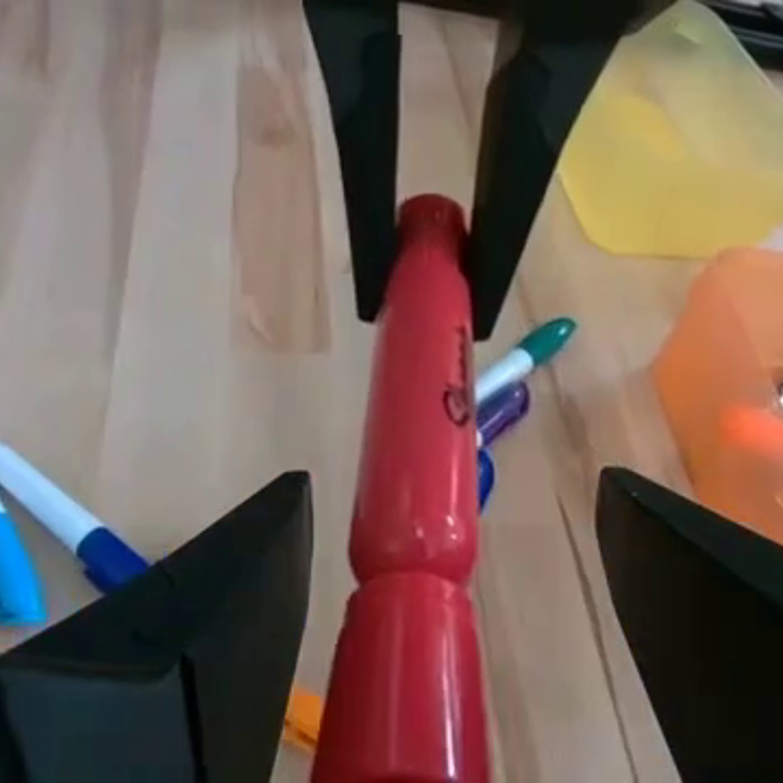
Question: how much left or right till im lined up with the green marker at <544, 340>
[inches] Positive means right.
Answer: 2.2

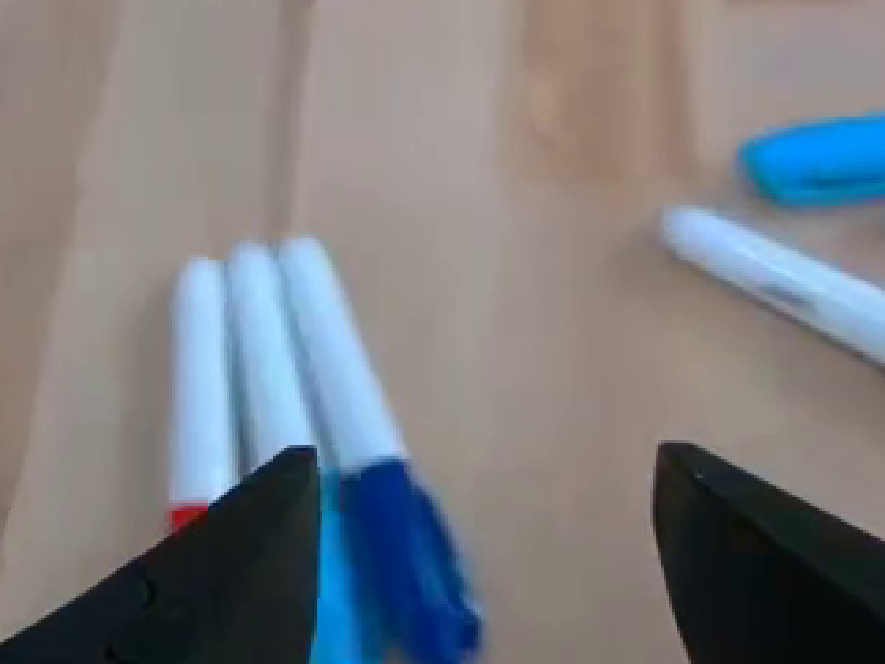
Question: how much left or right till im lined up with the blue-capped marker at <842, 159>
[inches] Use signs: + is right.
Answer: 2.9

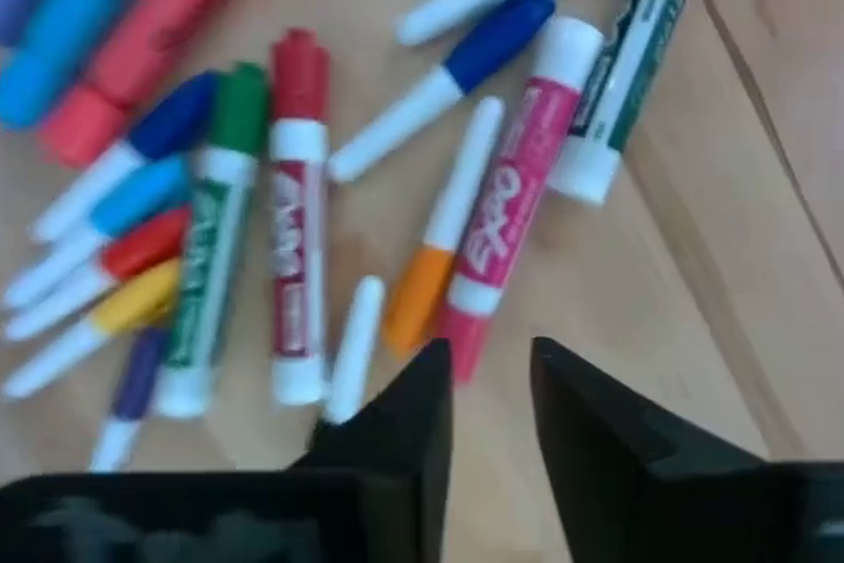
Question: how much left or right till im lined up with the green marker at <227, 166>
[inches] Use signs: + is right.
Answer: -3.2

